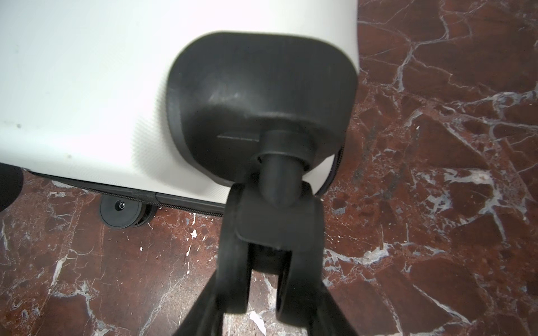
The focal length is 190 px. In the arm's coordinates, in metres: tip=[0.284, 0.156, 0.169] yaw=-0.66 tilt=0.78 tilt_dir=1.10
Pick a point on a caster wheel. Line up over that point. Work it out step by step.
Caster wheel: at (122, 212)
Going straight down, the gripper lands at: (282, 248)
Gap right in the picture ≈ -0.206 m
Gap up in the picture ≈ 0.043 m
Picture right, in the arm's axes = (cos(yaw), sin(yaw)) = (cos(-0.66), sin(-0.66)) = (0.790, -0.613)
Picture up, in the arm's axes = (-sin(yaw), cos(yaw)) = (0.613, 0.790)
Move = gap right × picture right + gap up × picture up = -0.206 × (0.790, -0.613) + 0.043 × (0.613, 0.790) = (-0.136, 0.160) m
Target = tip + move = (0.284, 0.156) + (-0.136, 0.160) = (0.148, 0.316) m
Distance to move = √((-0.136)² + 0.160²) = 0.210 m
Lined up before moving (within 0.02 m)? 0.210 ≥ 0.02, so no
